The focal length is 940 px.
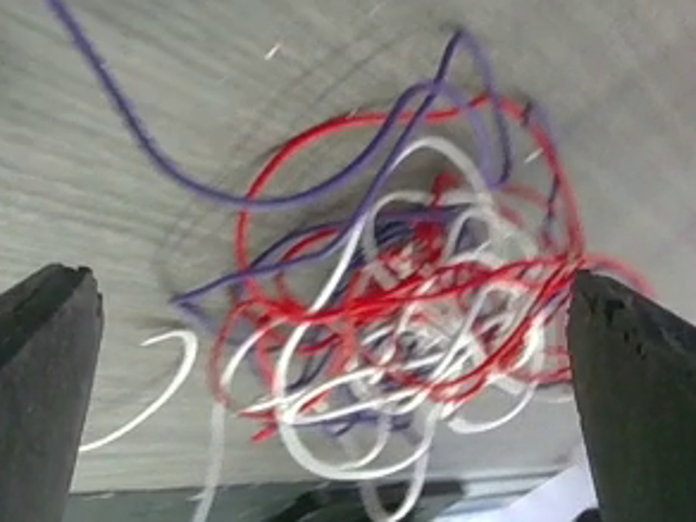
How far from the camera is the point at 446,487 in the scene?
60.9cm

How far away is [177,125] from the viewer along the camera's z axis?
0.593 ft

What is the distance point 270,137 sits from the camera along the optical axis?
199mm

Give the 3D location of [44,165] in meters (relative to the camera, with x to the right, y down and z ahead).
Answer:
(-0.056, -0.018, 0.173)

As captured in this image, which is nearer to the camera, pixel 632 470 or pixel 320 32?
pixel 632 470

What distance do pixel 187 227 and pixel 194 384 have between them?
3.60 inches

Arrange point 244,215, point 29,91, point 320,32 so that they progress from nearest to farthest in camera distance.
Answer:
1. point 29,91
2. point 320,32
3. point 244,215

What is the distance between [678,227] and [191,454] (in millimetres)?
216

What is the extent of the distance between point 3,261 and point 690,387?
0.142 metres

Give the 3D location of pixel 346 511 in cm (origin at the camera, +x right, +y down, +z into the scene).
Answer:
(-0.1, 13.1, 50.6)

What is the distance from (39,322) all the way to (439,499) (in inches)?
20.35

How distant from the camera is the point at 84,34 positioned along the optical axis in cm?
15.0

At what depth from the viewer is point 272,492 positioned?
0.437 metres

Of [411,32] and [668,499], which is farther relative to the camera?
[411,32]

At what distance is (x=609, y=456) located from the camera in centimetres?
12.8

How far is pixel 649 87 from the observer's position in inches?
10.39

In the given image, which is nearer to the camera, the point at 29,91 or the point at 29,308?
the point at 29,308

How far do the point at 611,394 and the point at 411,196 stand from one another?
0.395 feet

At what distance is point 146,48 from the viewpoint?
0.159 metres

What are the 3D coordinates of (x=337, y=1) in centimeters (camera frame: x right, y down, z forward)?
(-0.2, -4.8, 17.1)

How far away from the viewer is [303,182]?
0.726 ft

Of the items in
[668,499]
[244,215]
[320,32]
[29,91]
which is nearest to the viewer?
[668,499]
